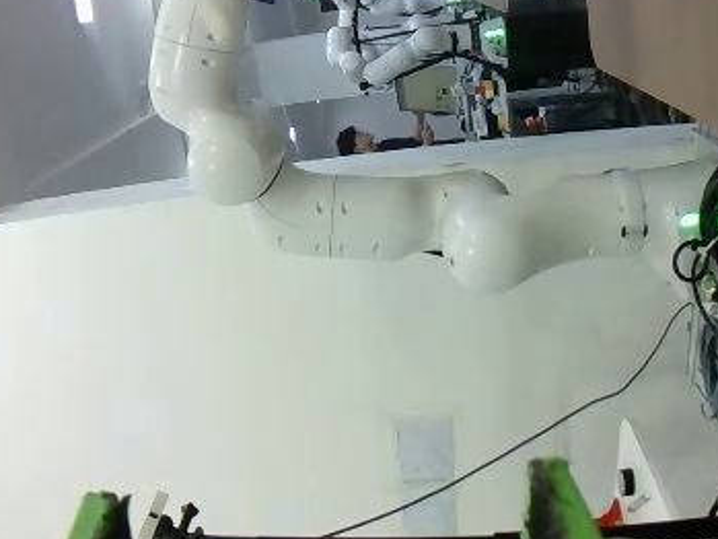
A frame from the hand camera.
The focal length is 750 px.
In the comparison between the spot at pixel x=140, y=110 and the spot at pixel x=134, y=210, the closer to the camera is the spot at pixel x=134, y=210.
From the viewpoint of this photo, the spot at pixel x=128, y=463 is 2.2 m away.
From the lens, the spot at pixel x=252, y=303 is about 2.0 m away.
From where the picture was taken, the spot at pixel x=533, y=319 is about 2.0 m away.
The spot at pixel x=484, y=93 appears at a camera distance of 2.8 m.
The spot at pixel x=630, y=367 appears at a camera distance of 2.1 m.
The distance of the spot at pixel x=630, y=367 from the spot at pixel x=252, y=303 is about 1.1 m.
